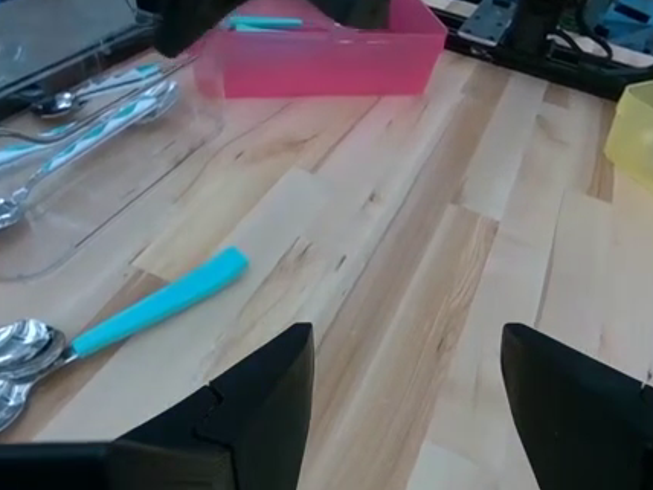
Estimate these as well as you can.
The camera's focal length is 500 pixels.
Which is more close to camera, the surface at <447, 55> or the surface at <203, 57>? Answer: Between the surface at <203, 57> and the surface at <447, 55>, the nearer to the camera turns out to be the surface at <203, 57>.
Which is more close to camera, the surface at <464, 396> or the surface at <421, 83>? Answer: Between the surface at <421, 83> and the surface at <464, 396>, the nearer to the camera turns out to be the surface at <464, 396>.
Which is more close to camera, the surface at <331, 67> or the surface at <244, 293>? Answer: Between the surface at <244, 293> and the surface at <331, 67>, the nearer to the camera turns out to be the surface at <244, 293>.
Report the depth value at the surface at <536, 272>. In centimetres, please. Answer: The estimated depth of the surface at <536, 272> from the camera is 35.5 centimeters.
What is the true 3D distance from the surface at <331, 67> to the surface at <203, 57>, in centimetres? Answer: In the real scene, the surface at <331, 67> and the surface at <203, 57> are separated by 11.8 centimeters, point to point.
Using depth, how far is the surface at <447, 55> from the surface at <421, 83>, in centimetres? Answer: The straight-line distance between the surface at <447, 55> and the surface at <421, 83> is 11.9 centimeters.
